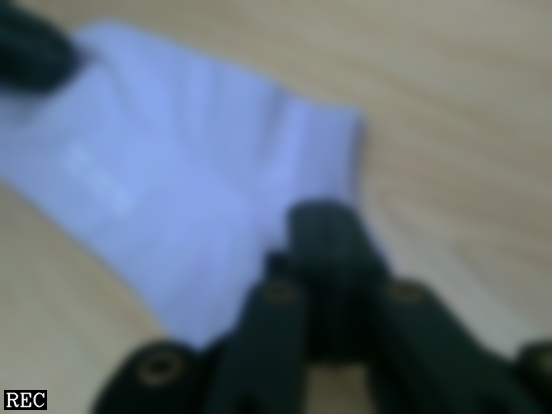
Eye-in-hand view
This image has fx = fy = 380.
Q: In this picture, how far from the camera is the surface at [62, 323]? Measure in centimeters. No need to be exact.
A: 13
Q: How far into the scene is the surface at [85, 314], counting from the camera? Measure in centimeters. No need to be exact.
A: 13
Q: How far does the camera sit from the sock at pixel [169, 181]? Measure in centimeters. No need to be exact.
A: 13
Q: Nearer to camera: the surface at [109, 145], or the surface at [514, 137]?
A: surface at [514, 137]
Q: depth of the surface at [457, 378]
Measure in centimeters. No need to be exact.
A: 5
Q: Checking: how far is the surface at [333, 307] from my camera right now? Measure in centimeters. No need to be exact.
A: 8
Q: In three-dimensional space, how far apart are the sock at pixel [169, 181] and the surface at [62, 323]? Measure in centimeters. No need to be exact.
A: 6
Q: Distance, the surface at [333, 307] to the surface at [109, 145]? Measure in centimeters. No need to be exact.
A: 12
